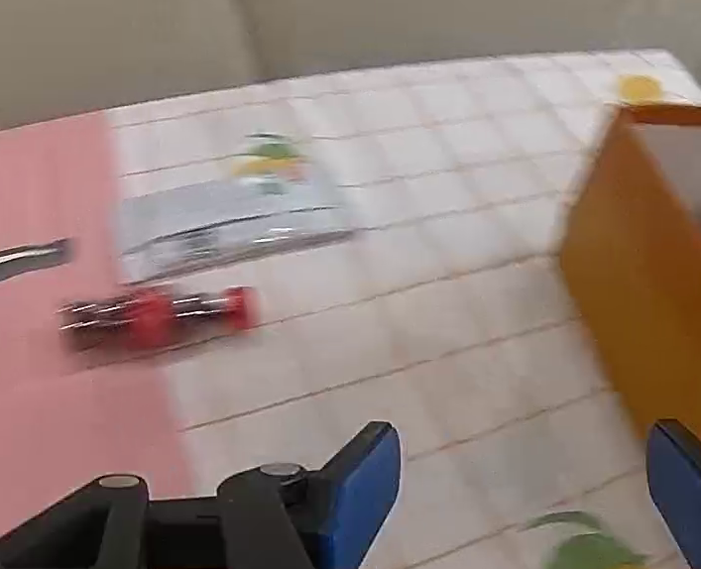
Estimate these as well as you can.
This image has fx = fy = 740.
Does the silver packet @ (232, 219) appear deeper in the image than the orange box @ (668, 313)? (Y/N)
Y
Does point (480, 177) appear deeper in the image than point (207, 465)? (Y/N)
Y
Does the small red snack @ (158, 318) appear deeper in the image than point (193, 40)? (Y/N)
N
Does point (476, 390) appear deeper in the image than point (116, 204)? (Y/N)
N
